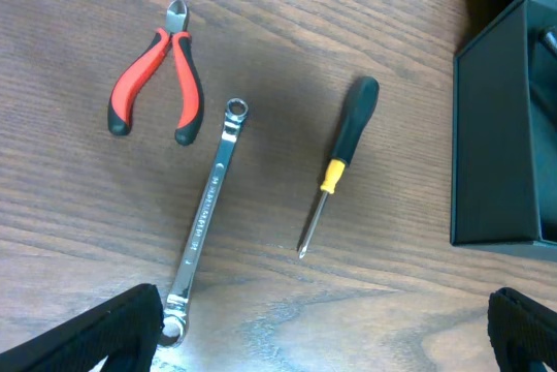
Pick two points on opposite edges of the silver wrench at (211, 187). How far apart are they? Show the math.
Real size ≈ 16.7 cm
Edge pixels: (167, 346), (237, 98)
Apparent size = √((237 − 167)² + (346 − 98)²) = 258 px
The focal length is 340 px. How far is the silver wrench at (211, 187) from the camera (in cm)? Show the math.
Depth = focal length × real size / apparent size = 340 × 16.7 / 258 = 22.0 cm
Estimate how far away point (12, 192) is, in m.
0.20
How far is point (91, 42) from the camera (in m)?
0.23
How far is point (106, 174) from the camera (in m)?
0.21
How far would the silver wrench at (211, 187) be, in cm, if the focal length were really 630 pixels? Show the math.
Depth = focal length × real size / apparent size = 630 × 16.7 / 258 = 40.8 cm
